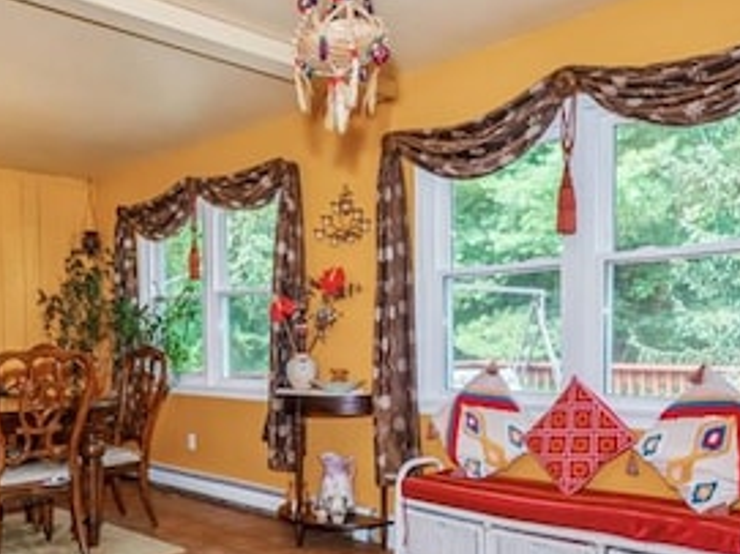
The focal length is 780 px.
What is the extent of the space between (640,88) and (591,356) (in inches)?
43.0

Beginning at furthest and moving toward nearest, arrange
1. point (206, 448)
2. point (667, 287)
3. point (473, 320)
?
point (206, 448) → point (473, 320) → point (667, 287)

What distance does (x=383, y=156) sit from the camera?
13.7ft

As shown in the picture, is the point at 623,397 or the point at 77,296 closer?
the point at 623,397

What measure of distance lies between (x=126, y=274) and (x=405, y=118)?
9.52 ft

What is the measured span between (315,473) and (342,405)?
91cm

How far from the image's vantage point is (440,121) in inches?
160

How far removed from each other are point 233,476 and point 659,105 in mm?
3504

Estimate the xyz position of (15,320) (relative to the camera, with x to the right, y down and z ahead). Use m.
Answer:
(-2.82, 0.38, 6.15)

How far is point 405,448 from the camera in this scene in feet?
12.7

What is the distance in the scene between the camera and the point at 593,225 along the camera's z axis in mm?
3421

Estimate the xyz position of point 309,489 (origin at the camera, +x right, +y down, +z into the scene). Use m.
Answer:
(-0.36, 1.30, 4.56)

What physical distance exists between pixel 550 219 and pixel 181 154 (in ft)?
10.2

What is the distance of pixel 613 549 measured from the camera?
277cm

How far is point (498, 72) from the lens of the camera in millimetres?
3837

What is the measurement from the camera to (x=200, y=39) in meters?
3.64

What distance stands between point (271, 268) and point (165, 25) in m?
1.80

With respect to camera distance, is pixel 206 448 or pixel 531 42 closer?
pixel 531 42

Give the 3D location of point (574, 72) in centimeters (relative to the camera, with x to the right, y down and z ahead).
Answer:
(85, -82, 340)

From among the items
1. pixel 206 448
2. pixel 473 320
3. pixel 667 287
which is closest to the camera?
pixel 667 287

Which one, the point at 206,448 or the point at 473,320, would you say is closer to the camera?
the point at 473,320

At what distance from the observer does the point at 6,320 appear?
611 cm

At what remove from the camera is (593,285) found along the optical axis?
3.40 m
